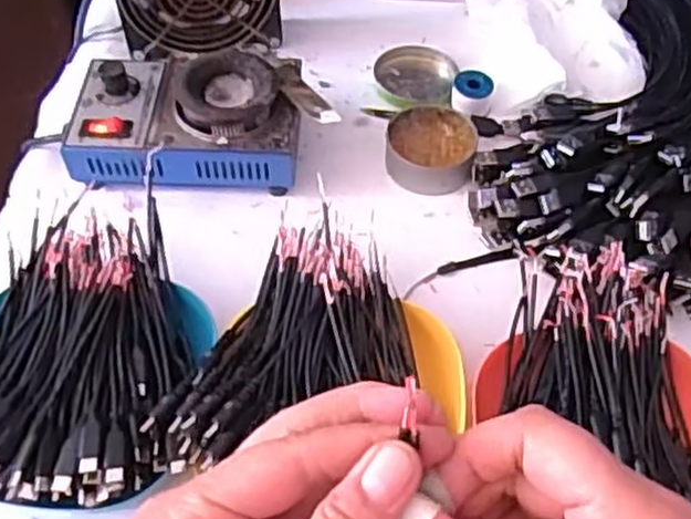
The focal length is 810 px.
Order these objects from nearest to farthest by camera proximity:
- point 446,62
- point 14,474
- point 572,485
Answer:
1. point 572,485
2. point 14,474
3. point 446,62

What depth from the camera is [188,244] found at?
1.743 ft

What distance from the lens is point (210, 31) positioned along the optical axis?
2.113ft

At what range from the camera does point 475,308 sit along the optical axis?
510 millimetres

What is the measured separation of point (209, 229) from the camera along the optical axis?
543mm

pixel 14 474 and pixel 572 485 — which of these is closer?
pixel 572 485

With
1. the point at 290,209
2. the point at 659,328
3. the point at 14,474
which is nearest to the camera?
the point at 14,474

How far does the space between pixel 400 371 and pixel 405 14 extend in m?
0.359

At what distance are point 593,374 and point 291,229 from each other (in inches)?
7.48

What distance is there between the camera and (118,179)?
549 millimetres

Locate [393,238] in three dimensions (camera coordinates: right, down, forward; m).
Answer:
(0.032, -0.014, 0.541)

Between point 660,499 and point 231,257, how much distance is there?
0.361 m

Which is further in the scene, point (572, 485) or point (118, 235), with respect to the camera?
point (118, 235)

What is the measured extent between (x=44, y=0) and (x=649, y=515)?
0.868 m

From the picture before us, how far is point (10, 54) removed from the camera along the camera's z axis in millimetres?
943

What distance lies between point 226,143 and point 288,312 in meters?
0.141

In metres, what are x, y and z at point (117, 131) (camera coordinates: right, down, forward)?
(-0.149, -0.084, 0.545)

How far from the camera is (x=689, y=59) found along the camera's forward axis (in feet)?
1.949

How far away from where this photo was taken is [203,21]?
2.072 ft

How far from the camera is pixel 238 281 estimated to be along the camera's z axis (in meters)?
0.521

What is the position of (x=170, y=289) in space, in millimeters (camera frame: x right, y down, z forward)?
(-101, 17, 485)

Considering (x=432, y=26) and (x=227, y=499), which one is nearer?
(x=227, y=499)

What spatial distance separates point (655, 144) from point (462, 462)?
0.370 m
